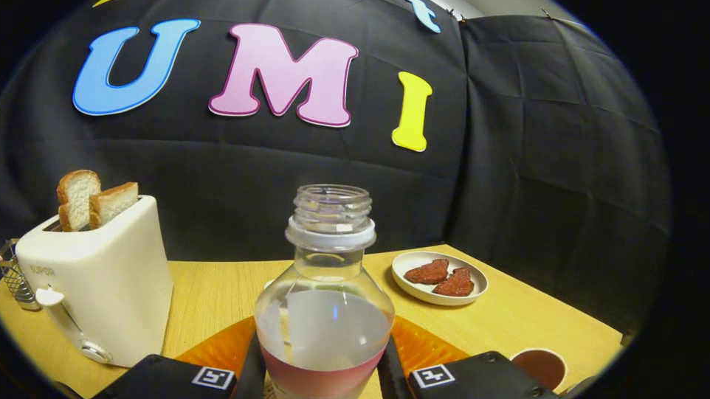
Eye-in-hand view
[INFO] the white dish near (438,277) distance from lens: 42 centimetres
[INFO] d_depth(the wooden table near (511,316), the orange plate near (429,349)): 22 centimetres
[INFO] closest to lens, point (291,80) or point (198,307): point (198,307)
